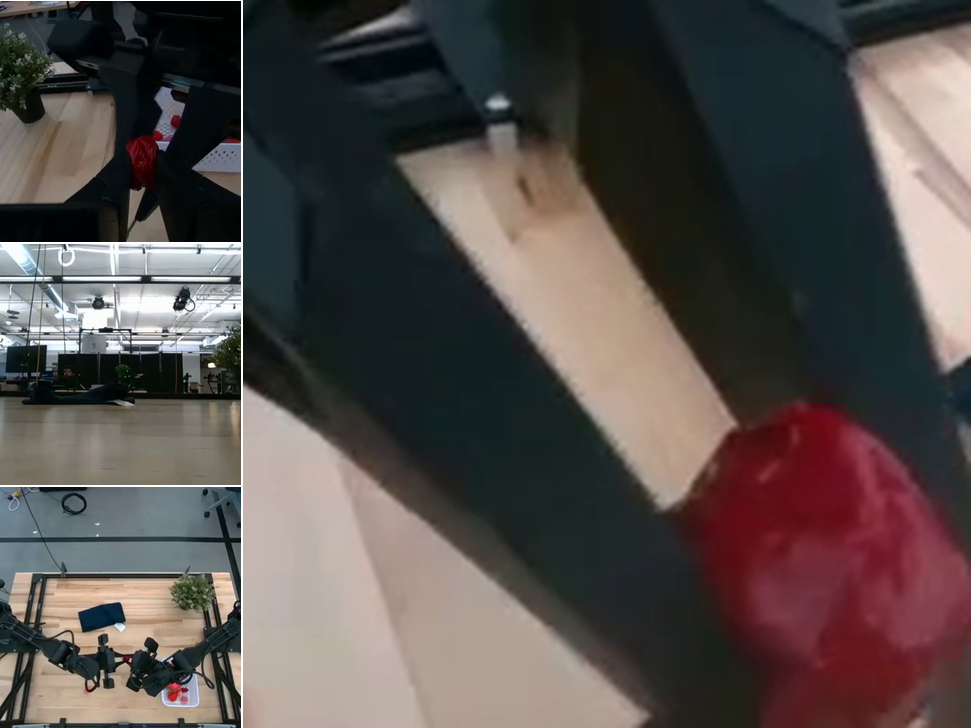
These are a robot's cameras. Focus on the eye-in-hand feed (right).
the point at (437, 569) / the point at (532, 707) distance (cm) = 6
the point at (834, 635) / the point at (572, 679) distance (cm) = 28
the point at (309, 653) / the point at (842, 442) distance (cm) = 31
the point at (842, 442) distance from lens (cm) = 10
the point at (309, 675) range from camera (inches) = 14
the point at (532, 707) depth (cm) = 35
